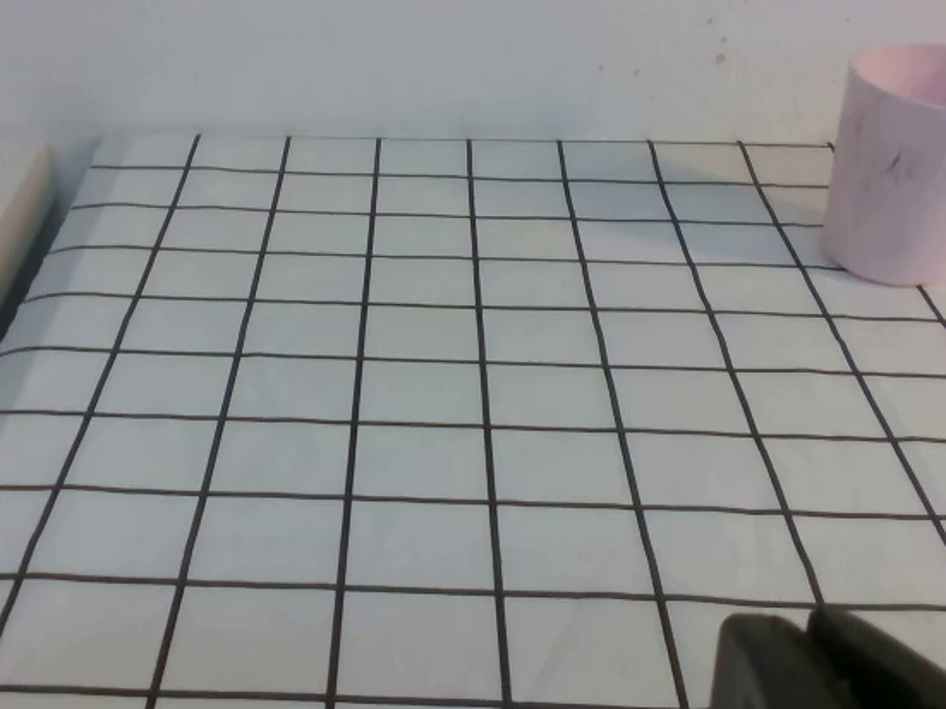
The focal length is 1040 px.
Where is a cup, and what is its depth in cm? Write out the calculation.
Location: (895, 163)
Edge pixels: (884, 47), (884, 284)
Size in pixels = 284 - 47 = 237 px
Real size ≈ 11.1 cm
Distance = focal length * real size / size in pixels = 1040 * 11.1 / 237 = 48.7 cm
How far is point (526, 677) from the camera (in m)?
0.31
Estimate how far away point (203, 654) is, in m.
0.32
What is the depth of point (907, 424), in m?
0.41
